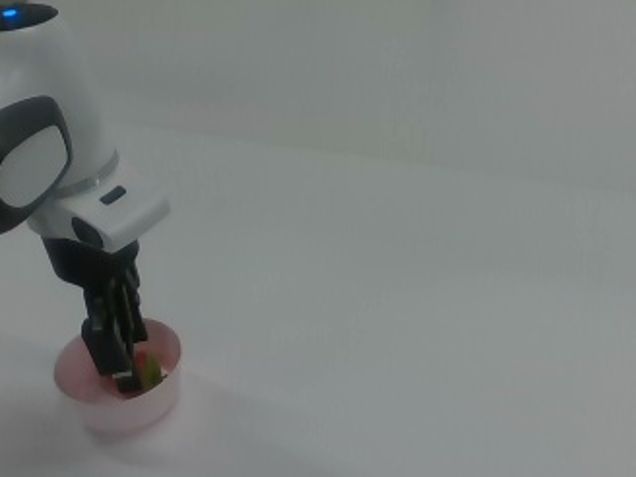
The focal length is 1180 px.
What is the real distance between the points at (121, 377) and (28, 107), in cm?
28.3
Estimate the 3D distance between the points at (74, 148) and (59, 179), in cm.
2.7
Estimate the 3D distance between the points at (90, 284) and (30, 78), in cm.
19.7
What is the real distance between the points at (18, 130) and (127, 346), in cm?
25.4
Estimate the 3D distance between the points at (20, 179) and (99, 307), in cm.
18.0
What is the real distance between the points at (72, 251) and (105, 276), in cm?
3.6
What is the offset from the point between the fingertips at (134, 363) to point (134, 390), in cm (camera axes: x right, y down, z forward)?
0.5, 1.8, -4.1
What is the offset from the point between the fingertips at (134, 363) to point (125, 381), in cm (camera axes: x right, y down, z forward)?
-0.3, 0.8, -4.8
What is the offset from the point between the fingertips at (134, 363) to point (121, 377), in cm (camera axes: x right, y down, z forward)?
-0.6, 0.5, -5.1
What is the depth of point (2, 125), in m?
0.81
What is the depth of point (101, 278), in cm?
96.1
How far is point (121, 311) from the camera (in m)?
0.99
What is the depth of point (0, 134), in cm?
81.1
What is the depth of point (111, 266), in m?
0.96
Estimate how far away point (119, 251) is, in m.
0.96
